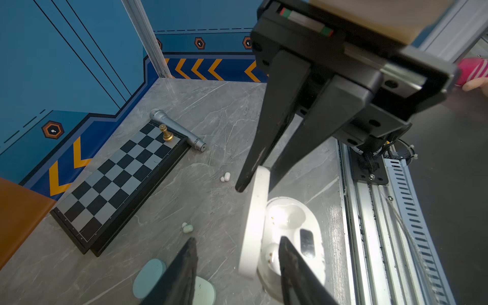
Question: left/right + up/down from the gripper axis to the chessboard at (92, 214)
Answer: Left: 32.3 cm, down: 20.6 cm

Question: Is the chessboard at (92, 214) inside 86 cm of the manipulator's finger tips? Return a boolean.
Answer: True

